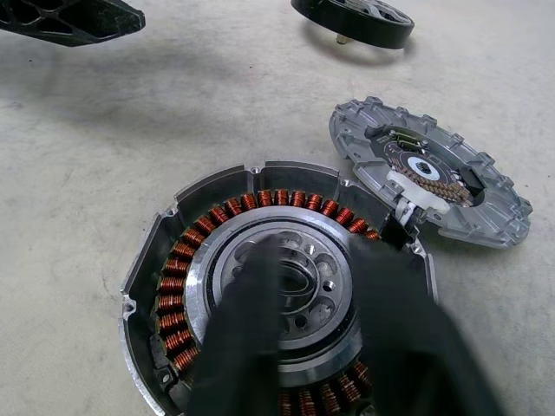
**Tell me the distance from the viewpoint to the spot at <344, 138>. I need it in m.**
0.130

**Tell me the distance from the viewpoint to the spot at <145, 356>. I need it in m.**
0.095

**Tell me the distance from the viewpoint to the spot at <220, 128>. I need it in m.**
0.173

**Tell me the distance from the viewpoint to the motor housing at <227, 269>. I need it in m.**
0.103

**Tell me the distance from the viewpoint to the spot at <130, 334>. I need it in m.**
0.094

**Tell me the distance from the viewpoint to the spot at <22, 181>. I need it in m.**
0.146

